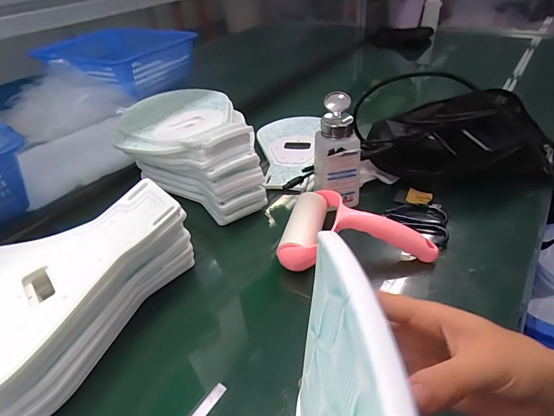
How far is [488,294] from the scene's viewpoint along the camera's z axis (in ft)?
1.200

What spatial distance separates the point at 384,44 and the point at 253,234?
85.0 cm

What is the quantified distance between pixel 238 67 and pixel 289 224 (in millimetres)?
1208

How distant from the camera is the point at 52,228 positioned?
577 mm

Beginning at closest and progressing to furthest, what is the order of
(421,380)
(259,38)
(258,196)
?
(421,380)
(258,196)
(259,38)

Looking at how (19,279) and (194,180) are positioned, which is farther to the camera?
(194,180)

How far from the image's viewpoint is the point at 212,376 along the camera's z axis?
1.144 metres

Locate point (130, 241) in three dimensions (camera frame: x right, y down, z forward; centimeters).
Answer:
(-13.9, 3.2, 32.8)

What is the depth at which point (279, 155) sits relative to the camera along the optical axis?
1.989 ft

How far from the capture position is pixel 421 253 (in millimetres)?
392

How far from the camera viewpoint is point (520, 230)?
43.9 centimetres

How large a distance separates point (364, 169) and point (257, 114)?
1.260 meters

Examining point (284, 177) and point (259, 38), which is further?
point (259, 38)

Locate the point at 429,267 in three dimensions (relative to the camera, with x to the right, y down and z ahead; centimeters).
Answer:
(17.7, 7.0, 40.1)

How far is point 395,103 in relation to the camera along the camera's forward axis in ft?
4.885

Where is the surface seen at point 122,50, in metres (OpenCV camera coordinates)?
(-0.440, -0.447, 0.979)

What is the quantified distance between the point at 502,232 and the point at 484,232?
0.022m

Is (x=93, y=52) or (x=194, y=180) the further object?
(x=93, y=52)

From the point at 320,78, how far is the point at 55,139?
37.68 inches

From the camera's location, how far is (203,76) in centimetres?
159.0

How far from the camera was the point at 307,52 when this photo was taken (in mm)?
1170

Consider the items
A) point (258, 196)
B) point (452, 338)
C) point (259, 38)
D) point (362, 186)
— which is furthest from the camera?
point (259, 38)

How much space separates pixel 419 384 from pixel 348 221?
232 millimetres
